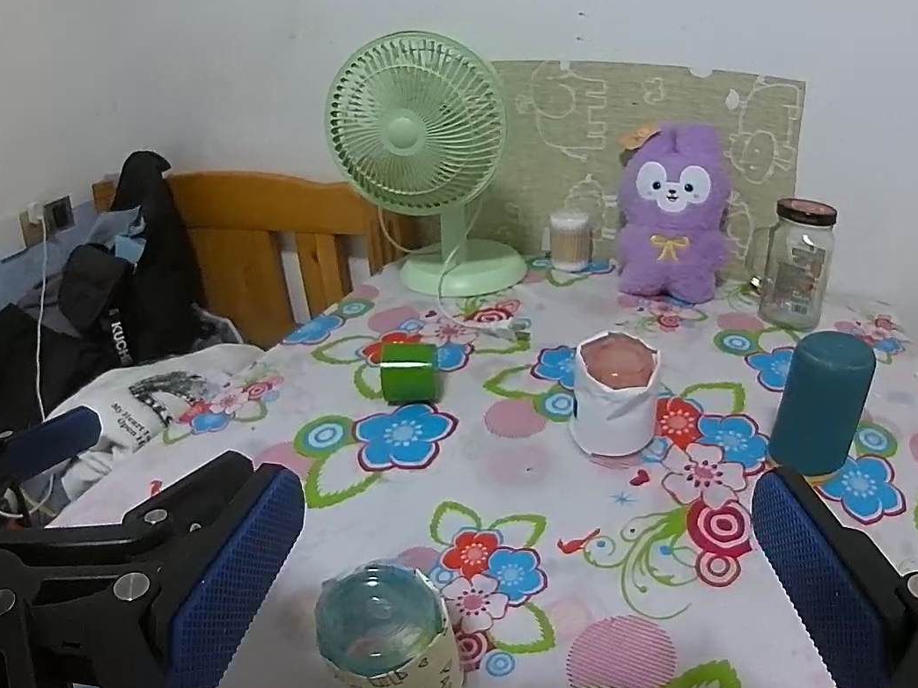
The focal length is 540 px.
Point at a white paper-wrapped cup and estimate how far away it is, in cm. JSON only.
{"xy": [611, 423], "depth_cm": 37.8}
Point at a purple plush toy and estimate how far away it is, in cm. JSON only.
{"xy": [674, 185], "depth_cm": 62.1}
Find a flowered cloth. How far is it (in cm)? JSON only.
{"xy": [650, 685], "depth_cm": 22.7}
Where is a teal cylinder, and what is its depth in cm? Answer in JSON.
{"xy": [831, 368], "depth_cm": 31.3}
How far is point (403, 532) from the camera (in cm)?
33.2
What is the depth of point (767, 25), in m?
0.566
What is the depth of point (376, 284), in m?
0.710
